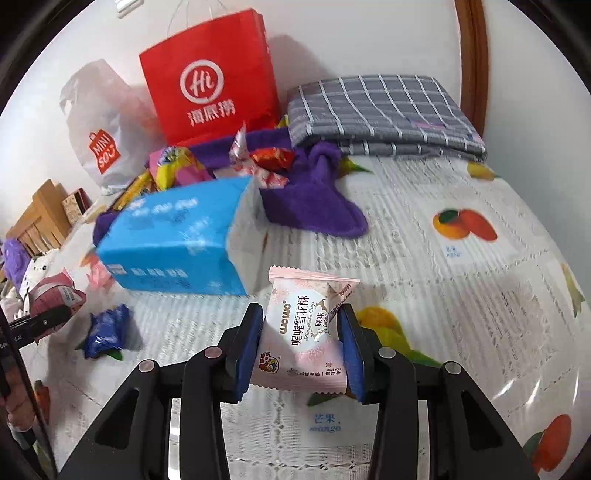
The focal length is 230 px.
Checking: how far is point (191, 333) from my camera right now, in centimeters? about 15 centimeters
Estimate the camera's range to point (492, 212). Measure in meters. about 0.20 meters
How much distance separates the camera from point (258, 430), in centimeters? about 10 centimeters
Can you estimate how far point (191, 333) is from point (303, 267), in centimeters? about 10 centimeters
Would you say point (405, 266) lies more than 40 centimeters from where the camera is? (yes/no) no
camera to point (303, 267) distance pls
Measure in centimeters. about 18 centimeters
